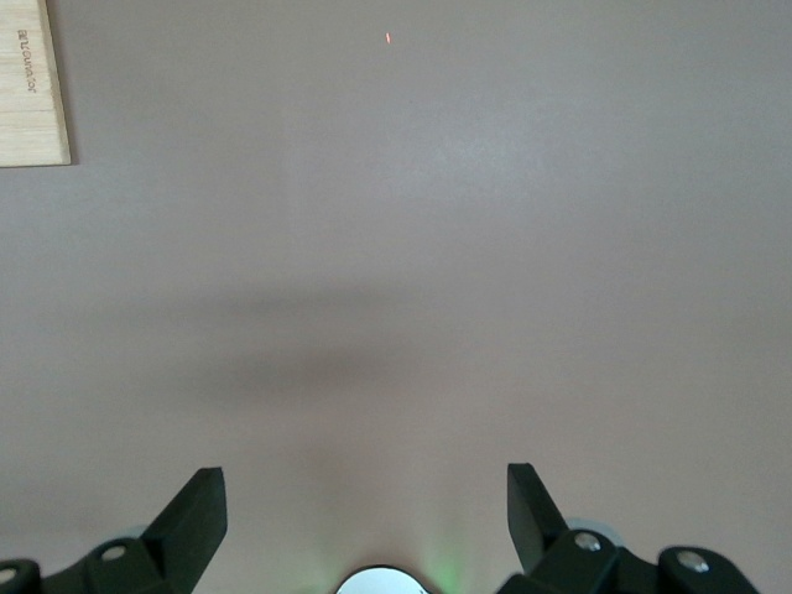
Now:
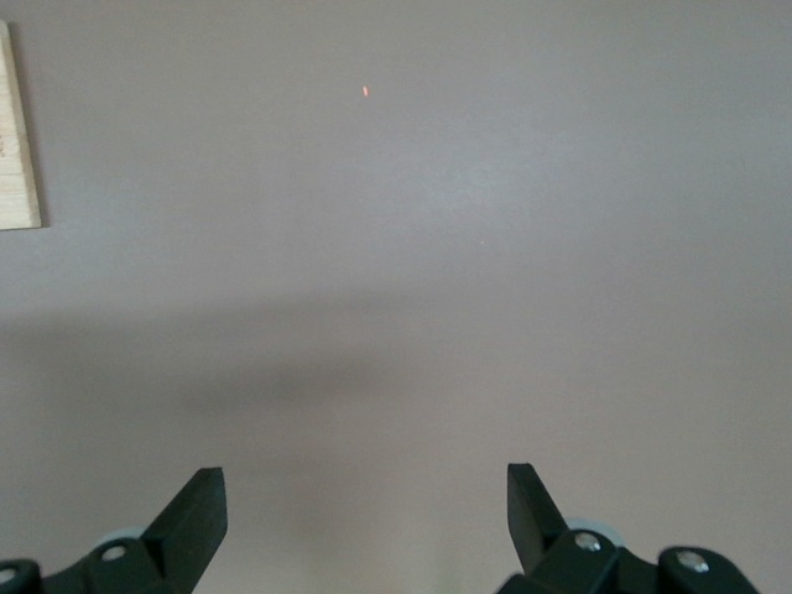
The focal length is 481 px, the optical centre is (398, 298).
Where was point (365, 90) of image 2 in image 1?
[388, 37]
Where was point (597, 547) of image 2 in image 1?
on the gripper
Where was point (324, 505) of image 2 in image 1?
[337, 440]
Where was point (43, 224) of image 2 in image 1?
[73, 161]
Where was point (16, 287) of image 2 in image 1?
[47, 222]
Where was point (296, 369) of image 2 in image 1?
[313, 308]
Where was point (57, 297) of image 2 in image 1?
[86, 233]
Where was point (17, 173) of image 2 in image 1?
[49, 109]
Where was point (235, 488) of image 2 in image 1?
[253, 421]
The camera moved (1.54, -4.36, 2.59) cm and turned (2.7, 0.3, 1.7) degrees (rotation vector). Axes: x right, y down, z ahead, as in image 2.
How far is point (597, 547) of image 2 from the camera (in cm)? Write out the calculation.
Same point in image 1: it moves with the camera, so can't triangulate
Estimated depth ≈ 10.1 cm
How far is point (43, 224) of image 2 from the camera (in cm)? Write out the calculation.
Same point in image 1: (73, 161)
Lens distortion: small
With the camera's turn undone = (73, 161) rotated by (-2.7, -0.3, -1.7) degrees = (70, 194)
Parallax in y = 194 − 224 = -30 px
Pixels from centre = 194 − 298 = -104 px
Depth = (focal length × move down − pixels from centre × move ahead) ÷ parallax = (481 × (-4.36) − (-104) × 2.59) ÷ (-30) = (-2097.16 − (-269.36)) ÷ (-30) = -1827.8 ÷ (-30) = 60.9 cm
